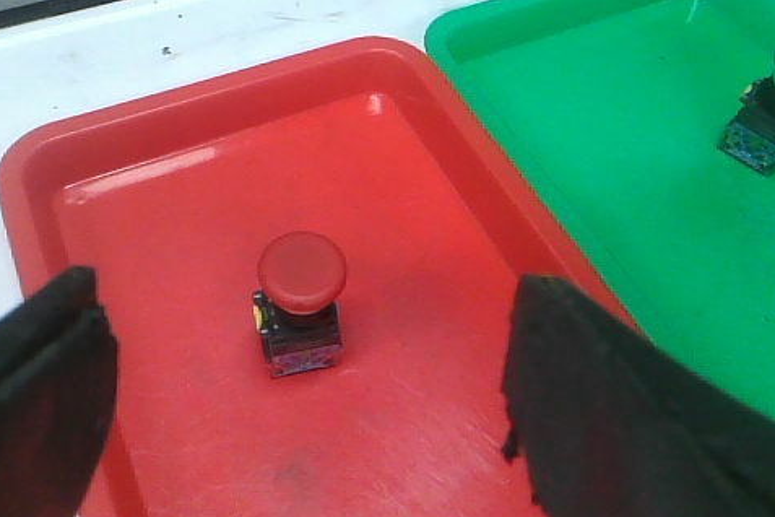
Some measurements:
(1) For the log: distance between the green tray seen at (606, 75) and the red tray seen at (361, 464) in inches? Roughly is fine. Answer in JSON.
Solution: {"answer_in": 12}
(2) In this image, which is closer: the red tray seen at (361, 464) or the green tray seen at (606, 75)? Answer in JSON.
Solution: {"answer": "red tray"}
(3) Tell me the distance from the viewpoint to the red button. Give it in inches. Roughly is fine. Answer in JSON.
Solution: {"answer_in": 13}
